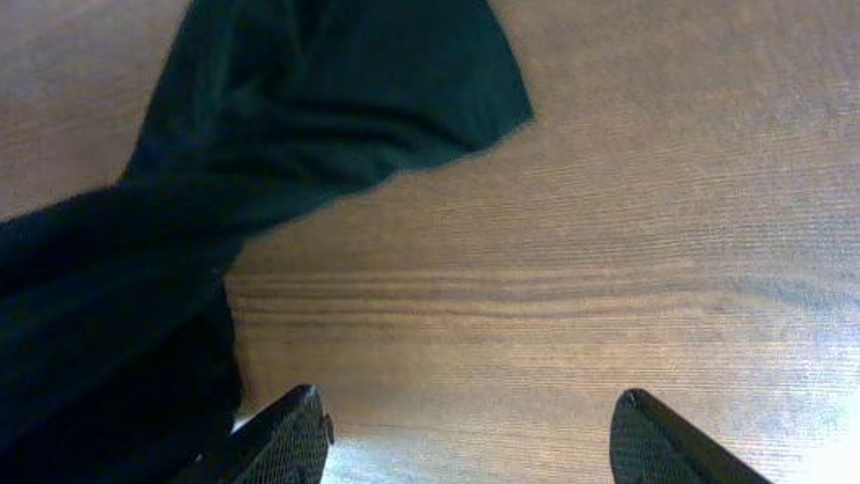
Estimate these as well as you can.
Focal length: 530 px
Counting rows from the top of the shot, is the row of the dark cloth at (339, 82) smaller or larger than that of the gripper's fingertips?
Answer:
smaller
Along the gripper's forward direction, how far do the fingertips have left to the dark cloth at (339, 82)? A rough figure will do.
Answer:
26 centimetres
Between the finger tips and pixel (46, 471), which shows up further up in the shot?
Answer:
the finger tips
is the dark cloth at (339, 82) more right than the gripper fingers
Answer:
nope
